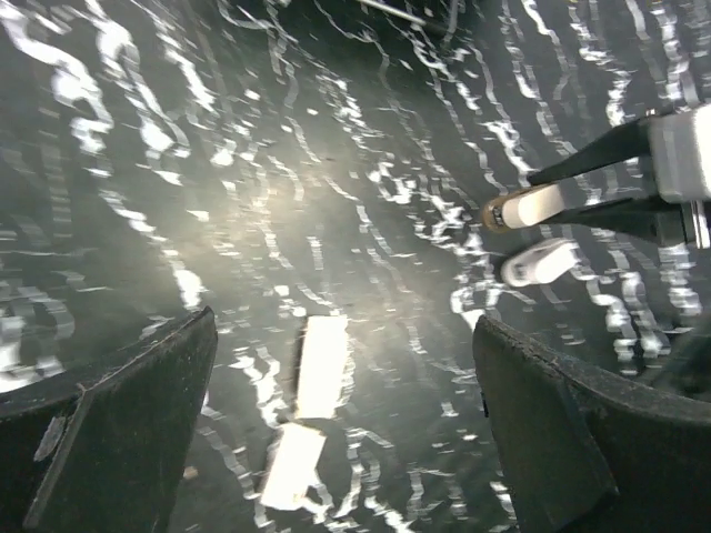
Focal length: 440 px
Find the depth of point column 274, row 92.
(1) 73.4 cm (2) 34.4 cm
(2) 34.4 cm
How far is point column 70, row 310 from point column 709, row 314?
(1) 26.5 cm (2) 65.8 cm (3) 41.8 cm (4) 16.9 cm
(2) 65.8 cm
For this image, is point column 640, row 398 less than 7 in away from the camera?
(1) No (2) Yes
(2) Yes
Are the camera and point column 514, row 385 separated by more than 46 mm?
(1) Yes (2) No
(1) Yes
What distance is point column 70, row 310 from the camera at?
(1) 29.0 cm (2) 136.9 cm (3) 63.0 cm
(1) 29.0 cm
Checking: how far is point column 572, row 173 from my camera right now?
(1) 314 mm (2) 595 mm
(1) 314 mm
